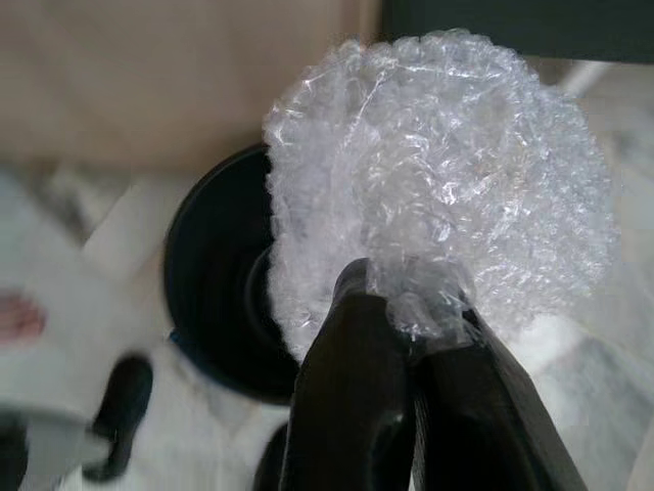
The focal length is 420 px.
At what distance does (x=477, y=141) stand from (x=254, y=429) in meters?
0.652

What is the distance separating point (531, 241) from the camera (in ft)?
0.387

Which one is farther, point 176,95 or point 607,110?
point 607,110

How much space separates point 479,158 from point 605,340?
726mm

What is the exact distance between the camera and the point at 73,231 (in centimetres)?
72.1

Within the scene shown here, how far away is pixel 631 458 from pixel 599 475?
0.186 ft

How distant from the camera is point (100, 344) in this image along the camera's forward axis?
0.681 m

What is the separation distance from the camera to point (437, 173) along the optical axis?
0.335 feet

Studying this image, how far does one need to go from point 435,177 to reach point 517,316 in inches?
2.16

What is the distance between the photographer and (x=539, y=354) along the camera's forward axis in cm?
67.1

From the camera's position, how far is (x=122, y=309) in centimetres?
69.0

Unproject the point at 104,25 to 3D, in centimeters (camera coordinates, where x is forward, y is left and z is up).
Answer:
(32.2, 17.6, 17.3)

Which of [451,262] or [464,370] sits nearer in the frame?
[464,370]

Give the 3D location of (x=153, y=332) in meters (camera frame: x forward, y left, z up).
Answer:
(0.681, 0.289, -0.149)

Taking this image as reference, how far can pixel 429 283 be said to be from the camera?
7.5 centimetres

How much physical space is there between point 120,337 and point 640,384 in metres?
0.854

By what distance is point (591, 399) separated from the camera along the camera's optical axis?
659 mm

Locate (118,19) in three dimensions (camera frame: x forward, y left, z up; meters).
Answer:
(0.314, 0.162, 0.172)

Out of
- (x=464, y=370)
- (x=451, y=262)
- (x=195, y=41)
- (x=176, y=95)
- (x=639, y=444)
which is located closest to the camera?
(x=464, y=370)

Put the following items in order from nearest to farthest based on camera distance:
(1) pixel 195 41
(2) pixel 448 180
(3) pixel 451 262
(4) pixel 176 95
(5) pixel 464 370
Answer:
(5) pixel 464 370 → (3) pixel 451 262 → (2) pixel 448 180 → (1) pixel 195 41 → (4) pixel 176 95

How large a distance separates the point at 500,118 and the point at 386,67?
0.035 m

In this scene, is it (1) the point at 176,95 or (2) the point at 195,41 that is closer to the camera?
(2) the point at 195,41

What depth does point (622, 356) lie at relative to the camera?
66.8cm
